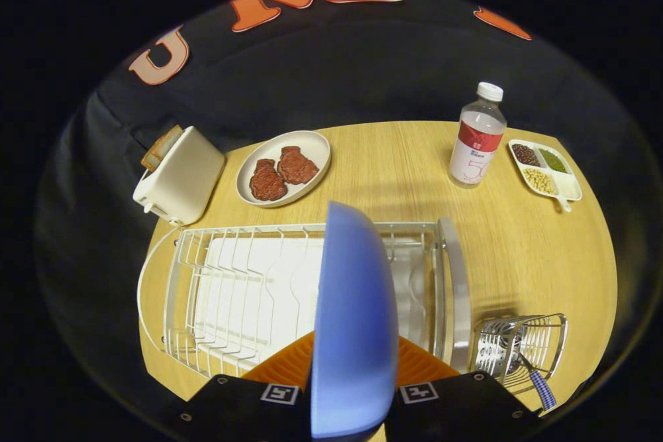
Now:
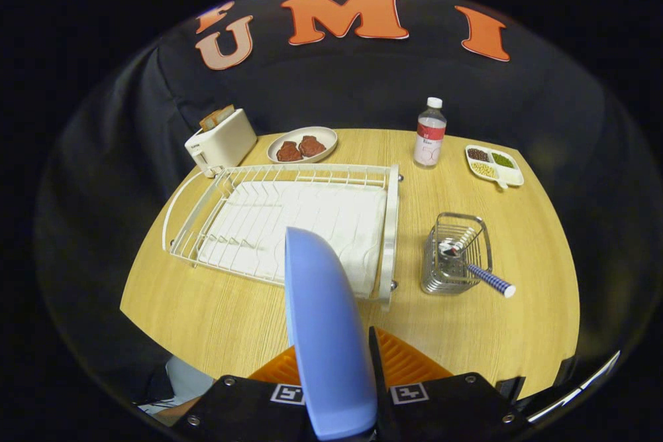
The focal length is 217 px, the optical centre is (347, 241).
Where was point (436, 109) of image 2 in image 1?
[492, 103]
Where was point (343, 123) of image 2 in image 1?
[334, 116]
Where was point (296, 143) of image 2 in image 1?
[274, 162]
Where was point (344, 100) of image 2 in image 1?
[328, 87]
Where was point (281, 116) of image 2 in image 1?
[251, 118]
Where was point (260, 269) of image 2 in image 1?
hidden
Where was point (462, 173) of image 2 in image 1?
[514, 188]
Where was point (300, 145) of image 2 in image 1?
[279, 166]
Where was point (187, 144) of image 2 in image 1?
[135, 197]
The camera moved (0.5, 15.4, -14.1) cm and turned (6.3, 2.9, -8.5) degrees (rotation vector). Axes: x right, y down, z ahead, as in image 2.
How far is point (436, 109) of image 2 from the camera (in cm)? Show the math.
In image 1: (492, 103)
Lens distortion: too large to triangulate
Depth by eye ≈ 31.5 cm
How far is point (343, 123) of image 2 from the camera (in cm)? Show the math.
In image 1: (334, 116)
Lens distortion: too large to triangulate
Depth by eye ≈ 61.5 cm
